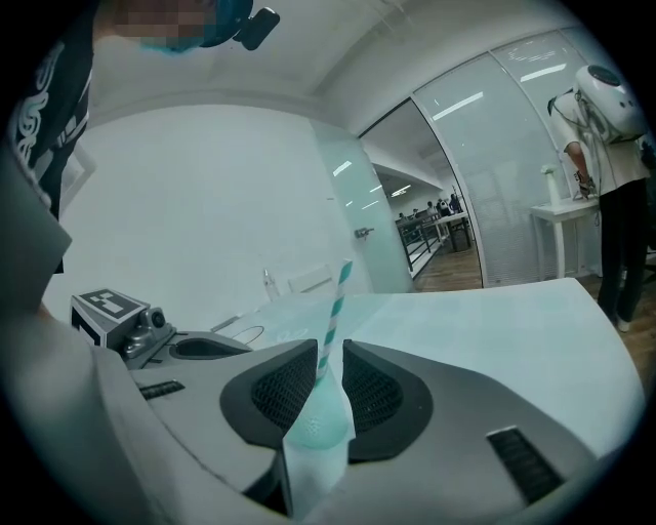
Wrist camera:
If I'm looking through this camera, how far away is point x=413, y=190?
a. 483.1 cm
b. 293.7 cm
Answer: b.
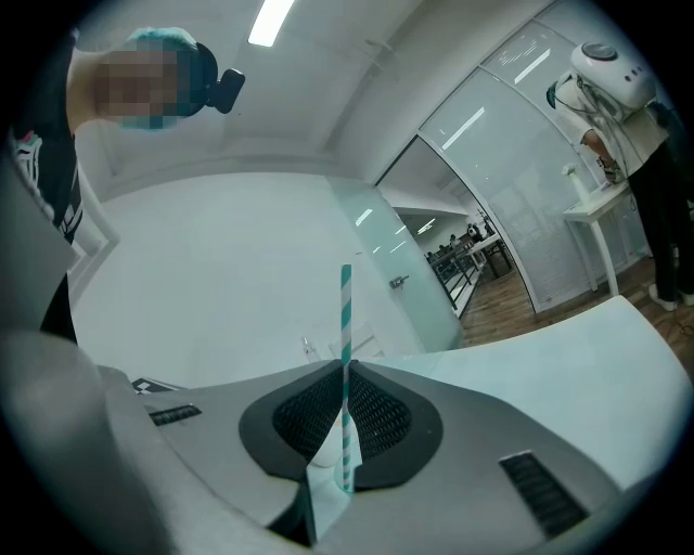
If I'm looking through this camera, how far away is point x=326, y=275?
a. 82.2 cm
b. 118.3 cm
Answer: b.
